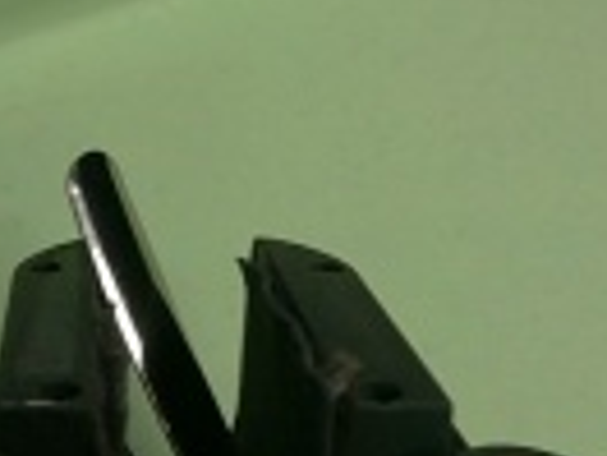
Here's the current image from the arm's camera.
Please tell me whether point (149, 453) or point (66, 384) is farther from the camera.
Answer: Point (149, 453)
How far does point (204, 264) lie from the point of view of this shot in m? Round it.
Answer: 0.14 meters
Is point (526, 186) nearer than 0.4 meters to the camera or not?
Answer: Yes
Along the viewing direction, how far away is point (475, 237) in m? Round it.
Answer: 0.17 meters
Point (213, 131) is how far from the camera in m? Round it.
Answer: 0.15 meters
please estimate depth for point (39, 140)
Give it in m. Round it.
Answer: 0.13 meters
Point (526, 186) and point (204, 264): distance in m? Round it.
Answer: 0.07 meters
